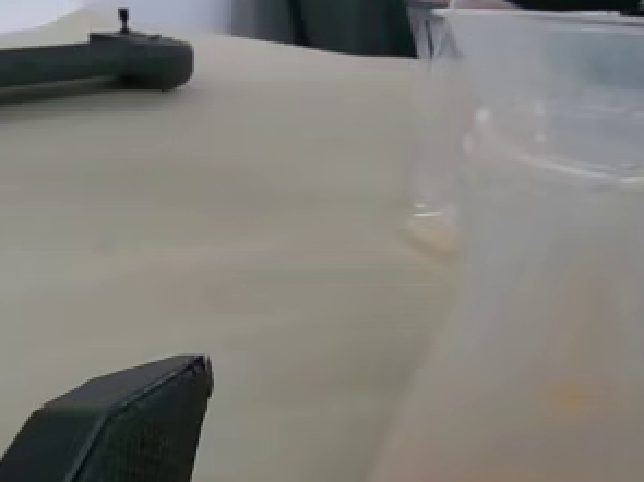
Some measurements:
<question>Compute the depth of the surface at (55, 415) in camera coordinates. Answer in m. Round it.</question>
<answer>approximately 0.08 m</answer>
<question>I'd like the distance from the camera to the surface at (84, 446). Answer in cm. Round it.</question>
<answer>approximately 7 cm</answer>
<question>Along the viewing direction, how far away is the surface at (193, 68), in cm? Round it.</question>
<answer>approximately 73 cm</answer>
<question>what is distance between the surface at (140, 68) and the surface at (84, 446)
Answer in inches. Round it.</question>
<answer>approximately 26 in</answer>
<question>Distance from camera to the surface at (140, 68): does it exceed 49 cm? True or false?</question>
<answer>true</answer>
